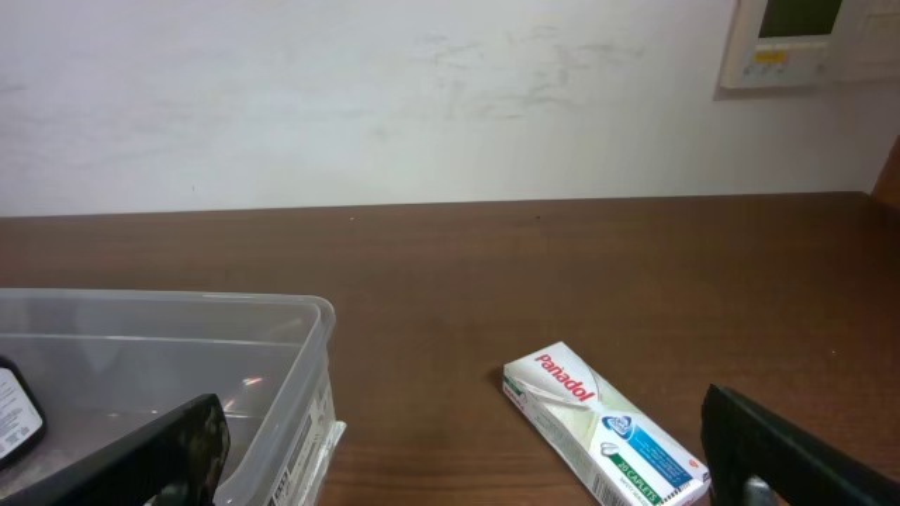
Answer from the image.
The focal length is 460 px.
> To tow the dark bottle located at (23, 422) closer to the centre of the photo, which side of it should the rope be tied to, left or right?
right
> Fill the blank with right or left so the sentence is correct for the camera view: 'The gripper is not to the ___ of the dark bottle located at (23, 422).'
left
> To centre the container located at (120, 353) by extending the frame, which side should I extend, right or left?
left
